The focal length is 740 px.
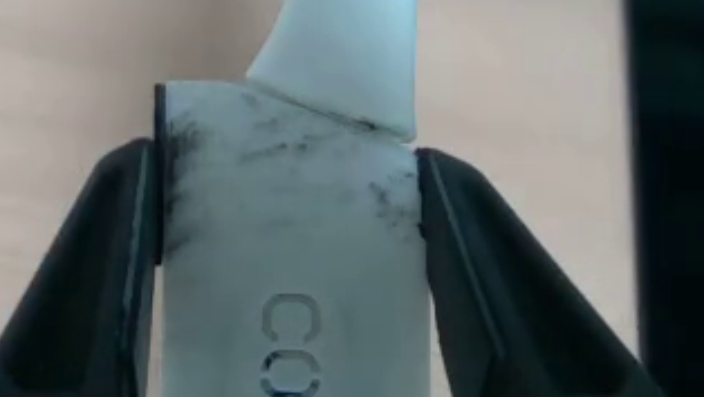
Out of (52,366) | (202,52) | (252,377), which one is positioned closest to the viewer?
(52,366)

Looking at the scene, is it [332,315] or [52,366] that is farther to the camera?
[332,315]

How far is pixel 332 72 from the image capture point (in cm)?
12.4

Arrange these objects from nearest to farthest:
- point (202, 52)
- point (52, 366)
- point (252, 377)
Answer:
1. point (52, 366)
2. point (252, 377)
3. point (202, 52)

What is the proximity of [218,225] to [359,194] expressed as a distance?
0.02 metres

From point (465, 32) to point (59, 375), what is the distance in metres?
0.35

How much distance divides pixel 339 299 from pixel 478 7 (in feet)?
1.07

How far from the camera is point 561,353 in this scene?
92 mm

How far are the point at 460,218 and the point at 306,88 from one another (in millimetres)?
34

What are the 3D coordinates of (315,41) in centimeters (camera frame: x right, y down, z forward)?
(-0.7, -2.7, 12.5)

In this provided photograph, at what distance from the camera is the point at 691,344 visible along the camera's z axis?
353 millimetres

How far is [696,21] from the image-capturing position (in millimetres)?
425

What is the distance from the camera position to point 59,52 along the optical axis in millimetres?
362

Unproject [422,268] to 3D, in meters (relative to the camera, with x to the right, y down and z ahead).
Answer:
(0.011, 0.011, 0.121)

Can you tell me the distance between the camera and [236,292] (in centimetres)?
11.3

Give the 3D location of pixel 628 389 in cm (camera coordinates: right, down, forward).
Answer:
(2.9, 2.1, 8.5)

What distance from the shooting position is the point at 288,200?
0.385ft

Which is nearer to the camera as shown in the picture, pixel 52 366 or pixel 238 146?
pixel 52 366

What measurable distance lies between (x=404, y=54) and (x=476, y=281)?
1.88 inches

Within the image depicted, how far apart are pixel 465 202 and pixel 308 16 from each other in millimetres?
42

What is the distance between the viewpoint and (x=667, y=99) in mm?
403

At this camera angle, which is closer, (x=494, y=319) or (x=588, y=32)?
(x=494, y=319)

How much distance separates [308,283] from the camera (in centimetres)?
11.5
